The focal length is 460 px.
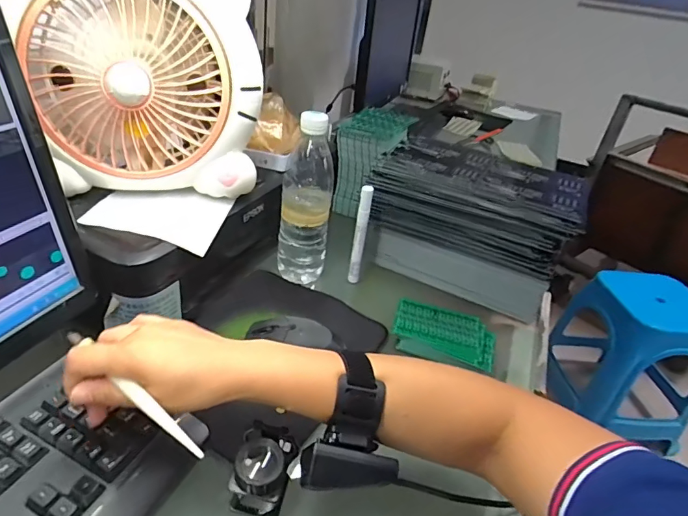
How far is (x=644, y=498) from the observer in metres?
0.25

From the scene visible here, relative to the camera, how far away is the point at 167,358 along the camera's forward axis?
31.9 cm

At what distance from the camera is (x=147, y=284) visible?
17.71 inches

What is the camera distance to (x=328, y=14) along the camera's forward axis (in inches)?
64.50

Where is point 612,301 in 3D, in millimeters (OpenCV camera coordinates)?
(687, 111, 1203)

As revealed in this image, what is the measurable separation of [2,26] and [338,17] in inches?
62.11

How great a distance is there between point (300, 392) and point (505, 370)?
1.026 ft

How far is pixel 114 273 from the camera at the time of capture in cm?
44.2

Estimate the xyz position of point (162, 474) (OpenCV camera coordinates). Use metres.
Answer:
(-0.149, 0.177, 0.369)

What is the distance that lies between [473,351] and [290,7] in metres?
1.55

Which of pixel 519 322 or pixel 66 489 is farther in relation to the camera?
pixel 519 322

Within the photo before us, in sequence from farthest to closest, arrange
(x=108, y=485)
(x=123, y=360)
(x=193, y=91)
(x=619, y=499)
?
(x=193, y=91)
(x=108, y=485)
(x=123, y=360)
(x=619, y=499)

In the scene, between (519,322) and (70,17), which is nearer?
(70,17)

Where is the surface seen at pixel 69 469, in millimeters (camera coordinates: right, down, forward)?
(-210, 161, 340)

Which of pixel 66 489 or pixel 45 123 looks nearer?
pixel 66 489

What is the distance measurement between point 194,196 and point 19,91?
8.11 inches

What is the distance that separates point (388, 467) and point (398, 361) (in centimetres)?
7.9

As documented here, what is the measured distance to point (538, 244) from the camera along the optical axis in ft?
1.83

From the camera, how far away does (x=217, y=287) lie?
56.3cm

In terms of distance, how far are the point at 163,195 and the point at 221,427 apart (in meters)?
0.27

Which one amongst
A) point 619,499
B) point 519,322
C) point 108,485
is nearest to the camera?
point 619,499

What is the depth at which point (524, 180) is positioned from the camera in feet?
1.98

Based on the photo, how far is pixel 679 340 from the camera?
3.901ft
